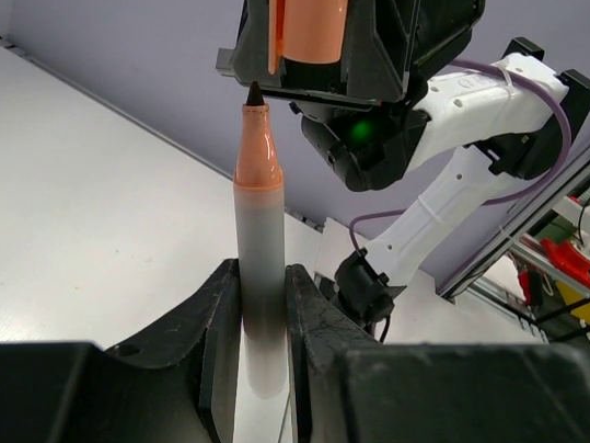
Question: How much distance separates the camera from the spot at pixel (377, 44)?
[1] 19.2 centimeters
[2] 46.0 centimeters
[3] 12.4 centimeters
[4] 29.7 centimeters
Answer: 3

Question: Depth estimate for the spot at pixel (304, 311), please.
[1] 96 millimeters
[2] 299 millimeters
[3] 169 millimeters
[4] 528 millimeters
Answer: 1

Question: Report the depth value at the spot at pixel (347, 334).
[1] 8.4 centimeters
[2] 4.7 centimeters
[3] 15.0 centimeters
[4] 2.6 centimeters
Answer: 1

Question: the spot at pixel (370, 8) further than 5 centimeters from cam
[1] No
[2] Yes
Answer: 2

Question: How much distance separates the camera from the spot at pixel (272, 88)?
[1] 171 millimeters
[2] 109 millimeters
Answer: 1

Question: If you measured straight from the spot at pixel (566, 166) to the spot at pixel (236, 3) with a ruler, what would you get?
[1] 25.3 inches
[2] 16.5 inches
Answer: 1

